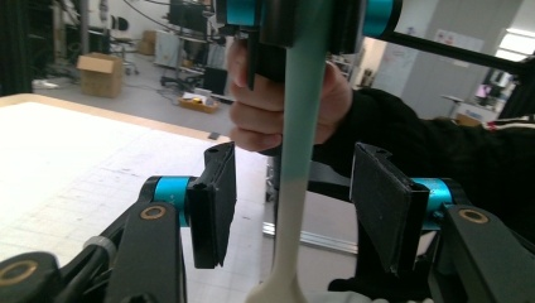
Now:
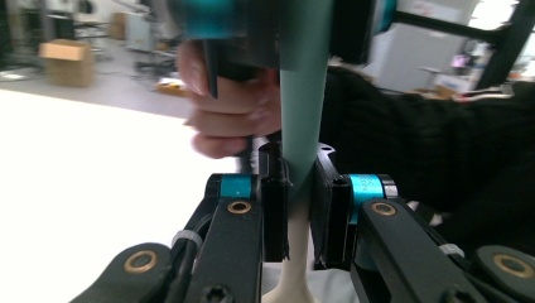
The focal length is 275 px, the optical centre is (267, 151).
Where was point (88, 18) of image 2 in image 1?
[122, 34]
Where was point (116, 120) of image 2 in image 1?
[146, 129]
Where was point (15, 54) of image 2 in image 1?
[56, 65]
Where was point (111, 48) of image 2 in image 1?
[141, 63]
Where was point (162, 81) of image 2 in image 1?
[185, 96]
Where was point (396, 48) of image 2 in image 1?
[418, 75]
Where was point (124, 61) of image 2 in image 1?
[151, 75]
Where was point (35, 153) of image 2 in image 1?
[74, 154]
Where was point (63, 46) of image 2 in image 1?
[98, 59]
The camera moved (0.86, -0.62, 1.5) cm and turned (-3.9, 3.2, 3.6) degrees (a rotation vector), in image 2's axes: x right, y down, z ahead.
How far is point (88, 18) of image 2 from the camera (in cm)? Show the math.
In image 1: (122, 34)
Lens distortion: small
With the camera's turn undone = (122, 34) rotated by (3.9, -3.2, -3.6) degrees = (88, 17)
Disparity in y = 17 - 18 = -1 px, too small to triangulate
Estimated depth ≈ 366.1 cm
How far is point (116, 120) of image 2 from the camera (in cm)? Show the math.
In image 1: (146, 129)
Lens distortion: small
With the camera's turn undone = (146, 129) rotated by (3.9, -3.2, -3.6) degrees = (124, 118)
Disparity in x = 124 - 116 = 8 px, too small to triangulate
Estimated depth ≈ 52.9 cm
